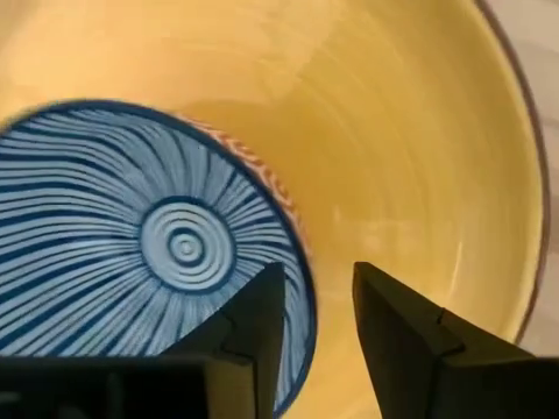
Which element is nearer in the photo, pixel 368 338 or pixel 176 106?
pixel 368 338

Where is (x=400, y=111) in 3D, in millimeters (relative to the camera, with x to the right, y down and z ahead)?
(50, -40, 153)

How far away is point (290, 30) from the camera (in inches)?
5.96

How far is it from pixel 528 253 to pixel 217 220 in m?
0.13

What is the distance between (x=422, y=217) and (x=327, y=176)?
1.77 inches

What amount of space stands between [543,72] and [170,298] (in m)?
0.18

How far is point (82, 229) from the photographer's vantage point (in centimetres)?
16.5

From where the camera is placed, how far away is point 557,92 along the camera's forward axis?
14.0 cm

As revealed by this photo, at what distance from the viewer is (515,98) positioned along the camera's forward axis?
143 millimetres

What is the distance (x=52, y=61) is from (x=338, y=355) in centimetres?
19.4

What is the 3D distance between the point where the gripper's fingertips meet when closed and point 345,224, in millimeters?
64

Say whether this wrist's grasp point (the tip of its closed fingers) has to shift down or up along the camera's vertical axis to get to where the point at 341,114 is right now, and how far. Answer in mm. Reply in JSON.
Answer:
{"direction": "up", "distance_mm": 59}

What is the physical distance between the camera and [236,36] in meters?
0.16

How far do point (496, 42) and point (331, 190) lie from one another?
3.34 inches

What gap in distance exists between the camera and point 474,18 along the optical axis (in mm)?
137

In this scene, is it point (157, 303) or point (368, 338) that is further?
point (157, 303)

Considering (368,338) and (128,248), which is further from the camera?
(128,248)

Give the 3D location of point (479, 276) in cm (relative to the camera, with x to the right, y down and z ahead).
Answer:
(9.0, 3.0, 16.5)

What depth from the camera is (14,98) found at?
0.18 meters

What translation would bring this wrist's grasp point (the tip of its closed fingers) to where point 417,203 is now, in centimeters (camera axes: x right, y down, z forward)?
(4.7, -2.2, 5.3)

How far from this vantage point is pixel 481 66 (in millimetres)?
142

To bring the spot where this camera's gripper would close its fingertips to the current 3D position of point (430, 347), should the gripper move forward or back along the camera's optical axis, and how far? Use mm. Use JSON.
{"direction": "back", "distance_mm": 48}

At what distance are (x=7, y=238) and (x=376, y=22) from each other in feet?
0.57

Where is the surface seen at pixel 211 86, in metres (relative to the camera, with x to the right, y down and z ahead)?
(-0.029, -0.053, 0.163)

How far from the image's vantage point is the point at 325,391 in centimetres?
19.2
